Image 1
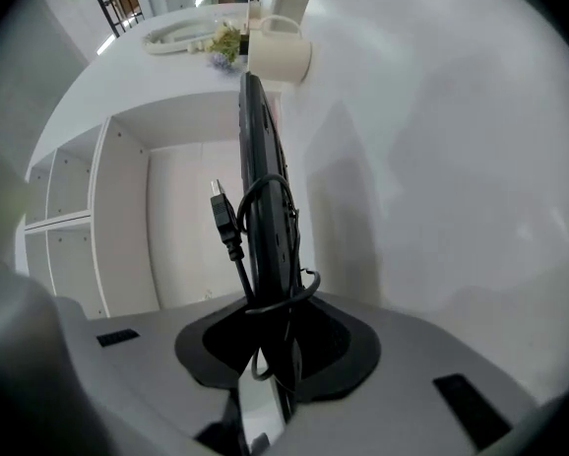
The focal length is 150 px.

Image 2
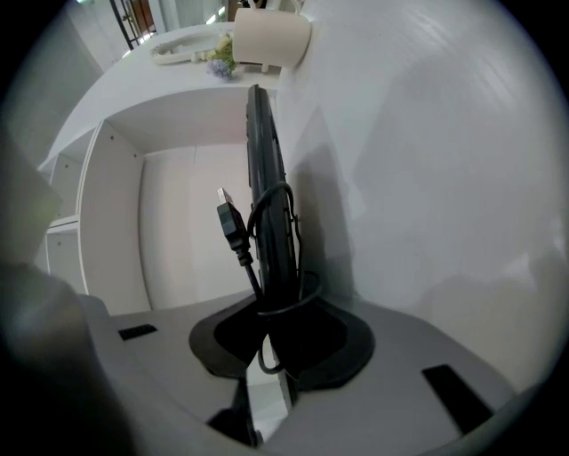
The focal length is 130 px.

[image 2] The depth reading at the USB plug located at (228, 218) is 3.5in.
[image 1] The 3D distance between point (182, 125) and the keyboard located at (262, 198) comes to 20.0in.
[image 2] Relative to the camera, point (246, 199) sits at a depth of 17.0in.
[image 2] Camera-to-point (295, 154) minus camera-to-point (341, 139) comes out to 3.3in.
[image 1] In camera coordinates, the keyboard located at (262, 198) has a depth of 3.5in.
